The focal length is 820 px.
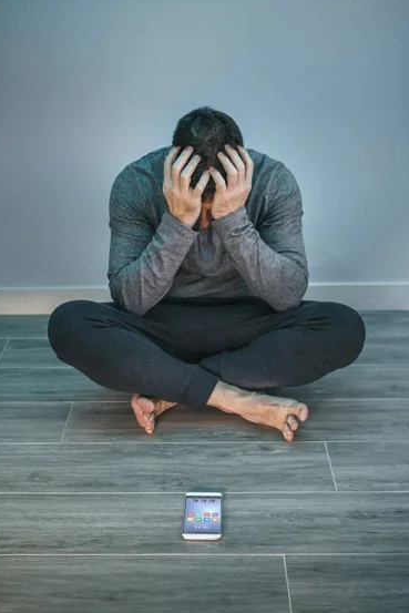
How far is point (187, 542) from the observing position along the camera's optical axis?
179 cm

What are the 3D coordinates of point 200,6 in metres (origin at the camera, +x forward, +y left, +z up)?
(2.58, 0.01, 0.94)

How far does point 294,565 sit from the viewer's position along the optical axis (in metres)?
1.71

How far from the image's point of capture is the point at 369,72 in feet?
8.72

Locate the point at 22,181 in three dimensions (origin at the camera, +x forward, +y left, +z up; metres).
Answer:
(2.82, 0.62, 0.43)

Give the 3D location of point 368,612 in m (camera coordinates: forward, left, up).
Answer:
(1.58, -0.32, -0.59)

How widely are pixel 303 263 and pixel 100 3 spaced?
108 cm

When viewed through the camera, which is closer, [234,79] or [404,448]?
[404,448]

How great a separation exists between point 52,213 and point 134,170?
0.69 m

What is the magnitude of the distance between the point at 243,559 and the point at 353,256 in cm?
145

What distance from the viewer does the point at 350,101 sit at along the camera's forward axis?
269cm

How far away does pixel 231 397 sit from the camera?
2.19 metres

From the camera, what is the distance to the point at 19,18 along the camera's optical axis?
103 inches

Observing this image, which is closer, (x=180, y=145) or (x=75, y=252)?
(x=180, y=145)

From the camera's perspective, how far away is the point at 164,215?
6.86 feet

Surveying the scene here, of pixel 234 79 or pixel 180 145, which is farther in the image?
pixel 234 79

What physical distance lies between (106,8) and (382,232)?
1.19 metres

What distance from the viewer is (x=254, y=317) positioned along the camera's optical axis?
7.66 ft

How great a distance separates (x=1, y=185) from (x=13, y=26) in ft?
1.74

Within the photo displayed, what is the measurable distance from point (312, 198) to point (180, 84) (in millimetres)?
591

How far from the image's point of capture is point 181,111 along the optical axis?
2.70 meters
